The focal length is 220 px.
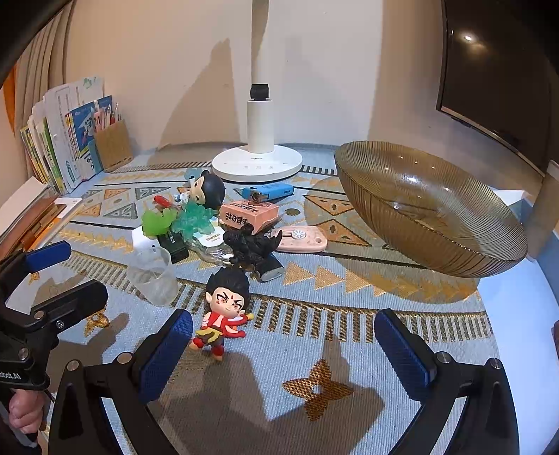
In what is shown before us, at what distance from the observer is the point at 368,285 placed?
0.579ft

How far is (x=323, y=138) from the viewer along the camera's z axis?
0.417m

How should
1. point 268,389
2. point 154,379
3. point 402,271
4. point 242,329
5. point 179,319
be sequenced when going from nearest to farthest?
1. point 154,379
2. point 179,319
3. point 268,389
4. point 242,329
5. point 402,271

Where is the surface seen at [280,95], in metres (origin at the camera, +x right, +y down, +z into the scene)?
(0.002, -0.265, 0.378)

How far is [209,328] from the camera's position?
4.91 inches

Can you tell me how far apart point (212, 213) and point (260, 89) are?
0.247 m

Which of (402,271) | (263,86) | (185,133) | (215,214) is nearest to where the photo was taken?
(402,271)

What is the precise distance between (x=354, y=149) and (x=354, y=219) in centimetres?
10.2

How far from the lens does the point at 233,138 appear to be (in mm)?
452

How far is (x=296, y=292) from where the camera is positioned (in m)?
0.171

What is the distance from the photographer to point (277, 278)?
18.2 centimetres

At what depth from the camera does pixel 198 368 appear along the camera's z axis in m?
0.117

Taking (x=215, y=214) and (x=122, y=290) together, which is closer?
(x=122, y=290)

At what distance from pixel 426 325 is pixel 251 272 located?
0.533 feet

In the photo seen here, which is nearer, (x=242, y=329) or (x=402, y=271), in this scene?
(x=242, y=329)

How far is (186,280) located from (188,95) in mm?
430

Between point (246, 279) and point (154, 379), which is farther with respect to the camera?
point (246, 279)

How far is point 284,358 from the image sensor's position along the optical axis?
0.415 ft

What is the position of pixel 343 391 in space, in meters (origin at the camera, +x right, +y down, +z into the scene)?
(0.042, 0.104, 0.105)

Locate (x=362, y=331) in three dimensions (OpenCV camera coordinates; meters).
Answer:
(0.062, 0.077, 0.141)

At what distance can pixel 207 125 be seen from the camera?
43.8 cm

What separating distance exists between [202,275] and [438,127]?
50.4 centimetres

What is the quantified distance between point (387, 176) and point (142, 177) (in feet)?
1.441
